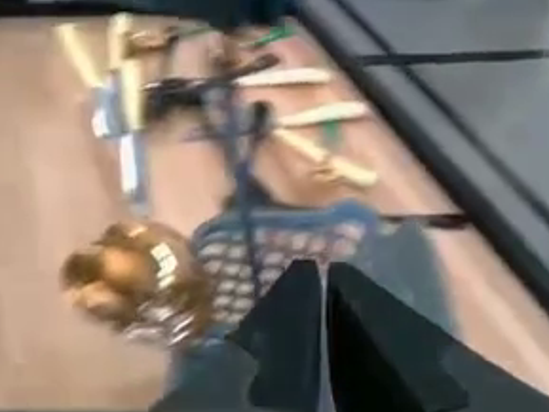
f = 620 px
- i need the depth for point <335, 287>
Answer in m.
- Approximately 0.094 m.
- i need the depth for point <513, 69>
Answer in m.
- Approximately 2.495 m.
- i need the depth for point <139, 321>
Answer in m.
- Approximately 0.263 m.
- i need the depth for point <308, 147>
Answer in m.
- Approximately 0.612 m.
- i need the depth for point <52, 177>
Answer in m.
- Approximately 0.507 m.
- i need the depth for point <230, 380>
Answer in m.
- Approximately 0.065 m.
